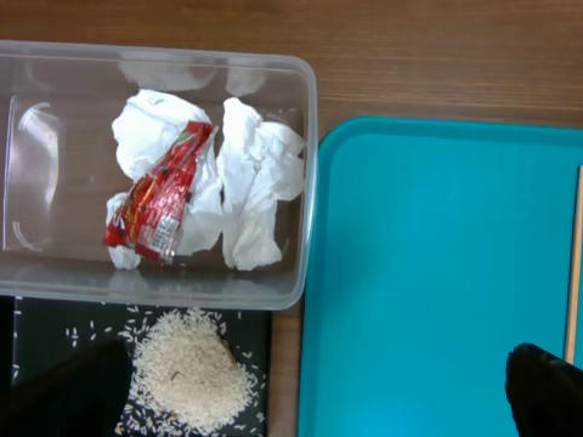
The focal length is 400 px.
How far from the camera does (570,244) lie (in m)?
0.357

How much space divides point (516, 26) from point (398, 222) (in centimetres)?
22.3

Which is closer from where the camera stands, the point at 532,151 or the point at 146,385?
the point at 532,151

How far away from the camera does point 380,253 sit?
1.226ft

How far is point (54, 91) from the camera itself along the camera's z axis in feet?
1.294

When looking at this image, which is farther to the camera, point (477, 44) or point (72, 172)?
point (72, 172)

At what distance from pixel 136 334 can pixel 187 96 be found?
0.765 feet

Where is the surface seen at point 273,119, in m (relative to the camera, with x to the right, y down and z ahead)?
(-0.016, -0.094, 0.376)

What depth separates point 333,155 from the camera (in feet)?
1.233

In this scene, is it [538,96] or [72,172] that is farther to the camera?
[72,172]

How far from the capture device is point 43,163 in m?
0.406

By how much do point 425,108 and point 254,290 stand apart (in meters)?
0.234

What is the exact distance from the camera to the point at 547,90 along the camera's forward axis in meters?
0.362

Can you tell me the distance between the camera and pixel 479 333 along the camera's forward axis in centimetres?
36.5

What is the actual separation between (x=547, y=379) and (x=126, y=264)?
0.350 meters

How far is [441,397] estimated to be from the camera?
14.51 inches

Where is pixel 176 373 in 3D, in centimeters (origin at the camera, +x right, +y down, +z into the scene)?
(-10.9, 14.9, 38.5)

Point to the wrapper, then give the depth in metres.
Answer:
(156, 199), 0.347 metres
